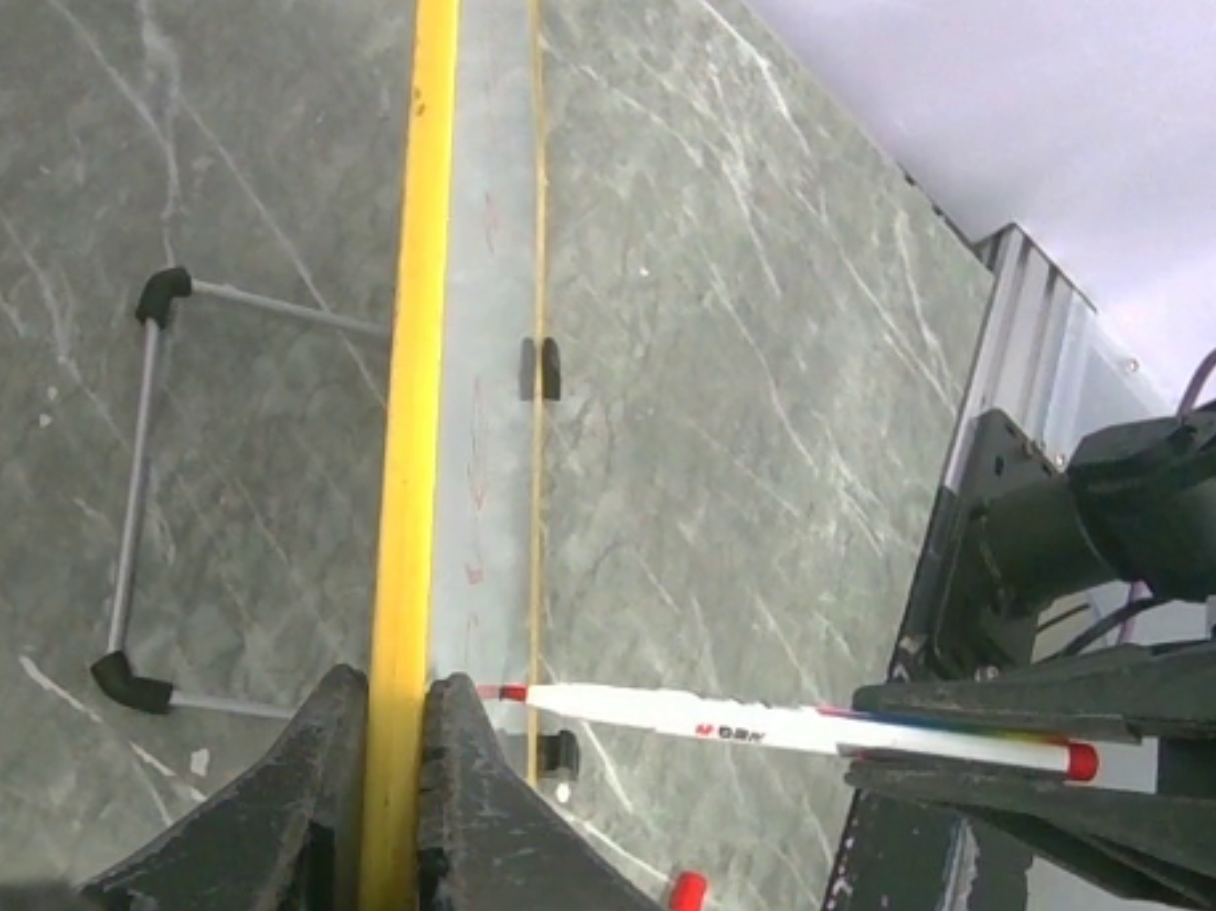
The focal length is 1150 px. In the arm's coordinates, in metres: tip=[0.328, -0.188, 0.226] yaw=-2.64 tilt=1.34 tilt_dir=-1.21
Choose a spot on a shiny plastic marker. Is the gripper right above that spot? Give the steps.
Shiny plastic marker: at (824, 731)
Going straight down, the gripper lands at: (36, 891)
Error right in the picture ≈ 0.128 m
Error up in the picture ≈ 0.024 m
Picture right, in the arm's axes = (cos(yaw), sin(yaw)) = (cos(-2.64), sin(-2.64)) = (-0.877, -0.481)
Picture up, in the arm's axes = (-sin(yaw), cos(yaw)) = (0.481, -0.877)
Move = error right × picture right + error up × picture up = 0.128 × (-0.877, -0.481) + 0.024 × (0.481, -0.877) = (-0.101, -0.083) m
Goal = tip + move = (0.328, -0.188) + (-0.101, -0.083) = (0.227, -0.271) m
Distance to move = √((-0.101)² + (-0.083)²) = 0.131 m
Lined up (within 0.02 m)? 0.131 ≥ 0.02, so no
